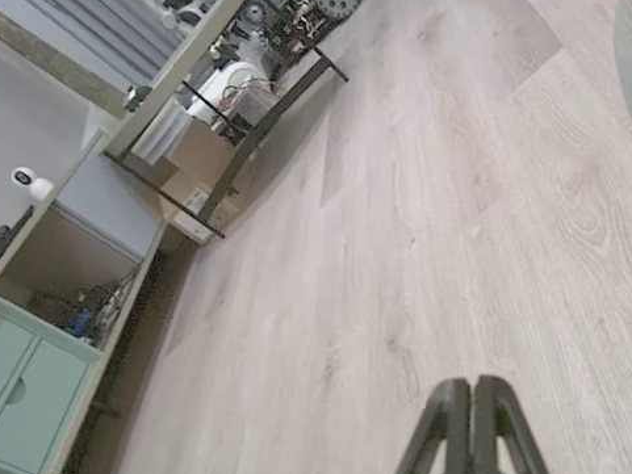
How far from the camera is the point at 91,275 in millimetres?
2442

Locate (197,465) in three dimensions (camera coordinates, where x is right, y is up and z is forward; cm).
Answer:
(-24.5, -48.9, 144.8)

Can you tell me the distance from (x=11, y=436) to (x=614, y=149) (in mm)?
1508

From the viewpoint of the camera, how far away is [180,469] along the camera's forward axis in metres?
1.515

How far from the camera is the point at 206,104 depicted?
9.309 feet

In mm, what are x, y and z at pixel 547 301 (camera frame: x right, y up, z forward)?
(300, -84, 817)

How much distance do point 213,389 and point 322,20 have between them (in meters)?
2.169

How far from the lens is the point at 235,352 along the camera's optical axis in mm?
1666

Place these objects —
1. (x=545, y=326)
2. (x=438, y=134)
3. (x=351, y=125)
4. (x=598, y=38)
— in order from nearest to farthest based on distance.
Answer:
(x=545, y=326) < (x=598, y=38) < (x=438, y=134) < (x=351, y=125)

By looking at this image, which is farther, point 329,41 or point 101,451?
point 329,41

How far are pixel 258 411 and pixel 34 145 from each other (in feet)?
6.948

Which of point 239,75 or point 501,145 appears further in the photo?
point 239,75

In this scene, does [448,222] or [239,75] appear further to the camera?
[239,75]

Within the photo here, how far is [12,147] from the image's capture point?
2.982m

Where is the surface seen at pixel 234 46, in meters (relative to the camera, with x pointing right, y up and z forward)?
(-0.381, 0.942, 3.542)

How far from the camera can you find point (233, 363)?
1.646m

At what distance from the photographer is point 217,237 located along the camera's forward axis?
101.05 inches

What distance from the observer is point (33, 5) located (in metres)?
3.763

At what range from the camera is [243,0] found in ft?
7.589

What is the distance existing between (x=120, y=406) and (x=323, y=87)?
1.392 m

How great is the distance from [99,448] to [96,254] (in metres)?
0.635

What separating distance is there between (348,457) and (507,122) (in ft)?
2.238

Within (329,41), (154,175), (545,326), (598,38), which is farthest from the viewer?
(329,41)
